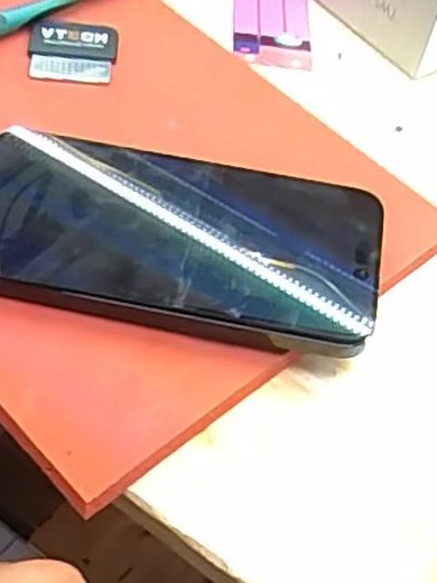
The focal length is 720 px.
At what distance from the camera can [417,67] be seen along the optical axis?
0.378 metres

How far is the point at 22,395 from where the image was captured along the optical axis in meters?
0.242

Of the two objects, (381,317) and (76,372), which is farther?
(381,317)

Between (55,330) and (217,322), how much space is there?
2.31 inches

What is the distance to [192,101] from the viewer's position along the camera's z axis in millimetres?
344

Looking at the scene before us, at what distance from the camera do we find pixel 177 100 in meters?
0.345

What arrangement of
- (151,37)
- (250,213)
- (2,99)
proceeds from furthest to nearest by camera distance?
(151,37) → (2,99) → (250,213)

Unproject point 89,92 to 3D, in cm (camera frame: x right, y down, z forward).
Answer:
(-5.8, -9.0, 34.4)

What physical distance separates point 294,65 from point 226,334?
7.25 inches

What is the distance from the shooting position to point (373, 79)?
375 mm

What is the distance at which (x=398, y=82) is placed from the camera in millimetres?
377

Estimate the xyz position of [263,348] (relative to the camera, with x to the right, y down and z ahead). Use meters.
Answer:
(0.016, 0.021, 0.260)

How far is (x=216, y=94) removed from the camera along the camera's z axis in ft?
1.134

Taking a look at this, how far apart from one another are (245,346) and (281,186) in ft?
0.238

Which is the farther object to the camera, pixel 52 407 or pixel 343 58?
pixel 343 58

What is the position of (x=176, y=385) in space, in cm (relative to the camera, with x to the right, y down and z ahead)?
(-1.4, 3.3, 25.1)

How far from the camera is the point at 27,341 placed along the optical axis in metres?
0.257

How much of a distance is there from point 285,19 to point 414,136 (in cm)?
12.1

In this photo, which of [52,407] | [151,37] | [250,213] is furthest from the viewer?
[151,37]

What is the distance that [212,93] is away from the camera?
34.6cm

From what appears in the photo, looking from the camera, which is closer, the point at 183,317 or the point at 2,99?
the point at 183,317

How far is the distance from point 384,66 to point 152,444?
247mm

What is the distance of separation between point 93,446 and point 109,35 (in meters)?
0.216
